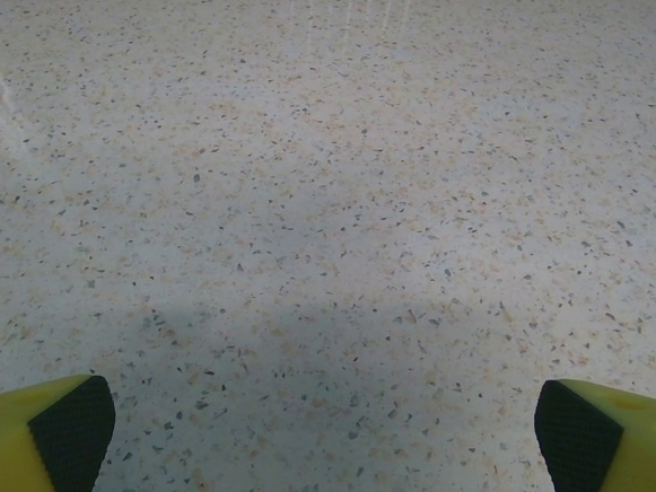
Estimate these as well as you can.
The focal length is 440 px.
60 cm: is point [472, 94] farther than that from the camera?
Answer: No.
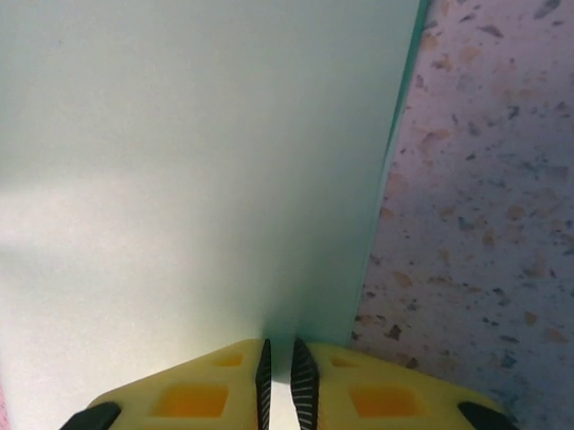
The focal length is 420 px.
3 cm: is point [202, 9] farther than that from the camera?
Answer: Yes.
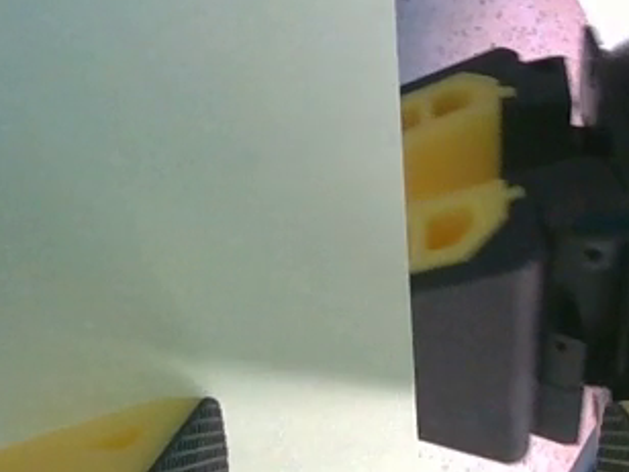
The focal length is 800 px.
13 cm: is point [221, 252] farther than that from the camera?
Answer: No.
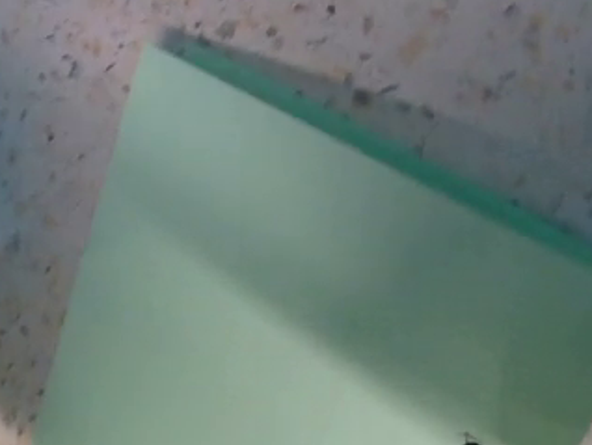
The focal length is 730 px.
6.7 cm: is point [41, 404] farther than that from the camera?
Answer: Yes.
